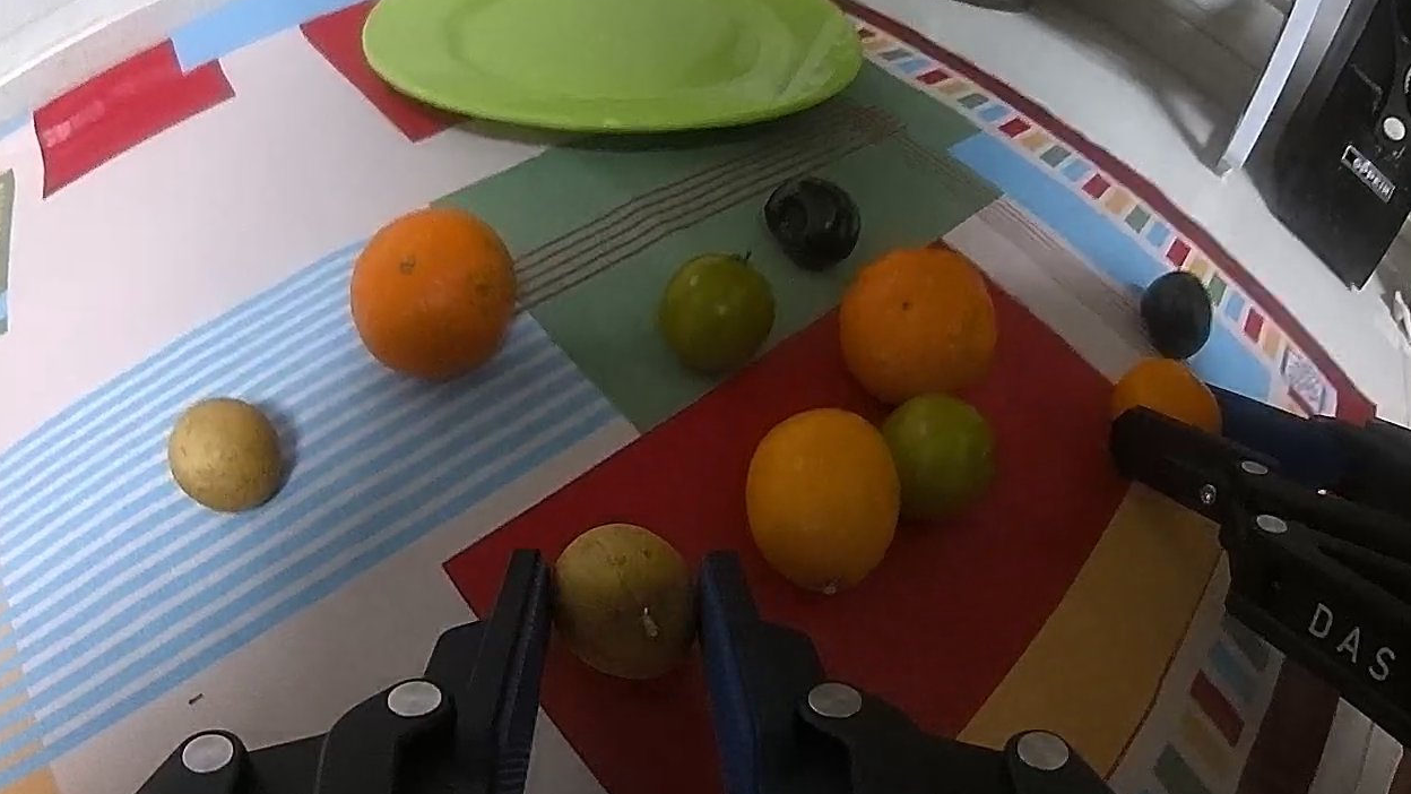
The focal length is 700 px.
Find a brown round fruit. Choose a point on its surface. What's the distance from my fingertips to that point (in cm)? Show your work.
Where the fingertips would meet: pixel (621, 574), depth ≈ 13.1 cm
Brown round fruit: pixel (621, 577), depth ≈ 10.8 cm
Ahead = object depth − fingertip depth = 10.8 − 13.1 = -2.3 cm
Right of the fingertips ≈ 0.0 cm
Down from the fingertips ≈ -0.6 cm
Total distance = √(ahead² + right² + down²) = √((-2.3)² + 0.0² + (-0.6)²) = 2.4 cm
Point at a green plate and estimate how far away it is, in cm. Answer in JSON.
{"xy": [559, 31], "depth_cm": 28.2}
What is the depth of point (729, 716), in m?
0.08
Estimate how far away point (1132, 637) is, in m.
0.13
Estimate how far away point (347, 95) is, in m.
0.26
